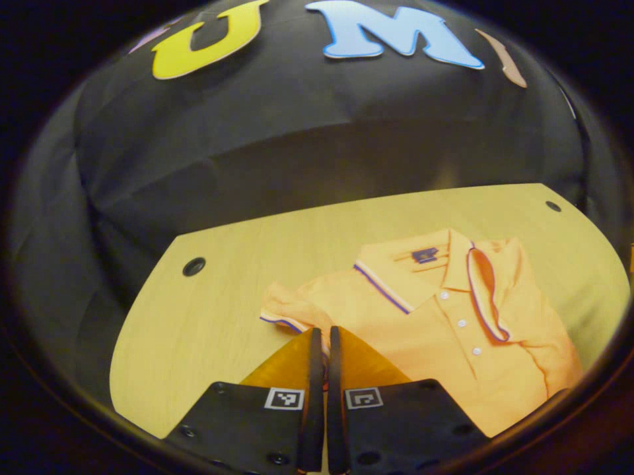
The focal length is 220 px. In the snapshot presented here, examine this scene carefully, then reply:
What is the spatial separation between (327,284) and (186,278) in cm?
26.6

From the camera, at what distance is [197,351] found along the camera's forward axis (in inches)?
7.93

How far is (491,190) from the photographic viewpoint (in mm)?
417

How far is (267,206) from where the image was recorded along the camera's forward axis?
0.49m

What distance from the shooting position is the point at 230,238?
1.413 feet

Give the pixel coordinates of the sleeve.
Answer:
(291, 311)

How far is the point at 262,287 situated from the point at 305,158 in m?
0.31

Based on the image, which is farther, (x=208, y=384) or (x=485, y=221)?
(x=485, y=221)

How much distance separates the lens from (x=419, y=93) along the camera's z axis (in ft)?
1.02

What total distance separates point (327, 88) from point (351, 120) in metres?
0.10

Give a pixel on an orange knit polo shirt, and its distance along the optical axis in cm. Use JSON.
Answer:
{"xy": [430, 343], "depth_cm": 16.5}

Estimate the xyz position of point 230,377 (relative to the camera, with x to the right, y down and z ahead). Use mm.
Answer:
(-98, 173, 169)

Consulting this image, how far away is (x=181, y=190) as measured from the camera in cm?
45.9

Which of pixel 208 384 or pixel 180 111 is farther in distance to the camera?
pixel 180 111

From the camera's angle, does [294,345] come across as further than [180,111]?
No

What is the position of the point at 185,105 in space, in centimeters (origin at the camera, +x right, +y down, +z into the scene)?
(-31.5, -35.9, 33.3)

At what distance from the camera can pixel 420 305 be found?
0.21m

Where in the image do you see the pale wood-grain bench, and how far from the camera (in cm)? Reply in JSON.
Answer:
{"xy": [218, 316], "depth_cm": 25.0}

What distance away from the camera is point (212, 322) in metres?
0.24

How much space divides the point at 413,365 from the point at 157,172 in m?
0.68
